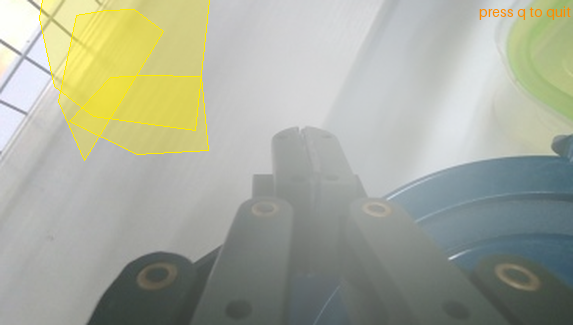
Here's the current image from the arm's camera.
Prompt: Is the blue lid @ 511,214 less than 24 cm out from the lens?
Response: yes

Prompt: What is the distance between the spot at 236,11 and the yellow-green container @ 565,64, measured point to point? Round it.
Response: 15 cm

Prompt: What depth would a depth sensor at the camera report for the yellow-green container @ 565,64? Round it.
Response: 11 cm

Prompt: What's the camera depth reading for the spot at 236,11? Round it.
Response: 18 cm

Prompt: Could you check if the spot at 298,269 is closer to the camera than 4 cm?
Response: no

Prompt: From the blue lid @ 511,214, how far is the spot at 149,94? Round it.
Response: 17 cm

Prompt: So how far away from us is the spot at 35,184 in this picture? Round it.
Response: 17 cm

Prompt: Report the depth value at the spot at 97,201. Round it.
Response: 17 cm

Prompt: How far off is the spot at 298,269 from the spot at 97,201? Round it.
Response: 12 cm

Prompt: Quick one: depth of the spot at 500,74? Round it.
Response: 17 cm

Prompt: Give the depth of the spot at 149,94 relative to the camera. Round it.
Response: 18 cm

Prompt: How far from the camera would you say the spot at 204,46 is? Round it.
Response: 18 cm

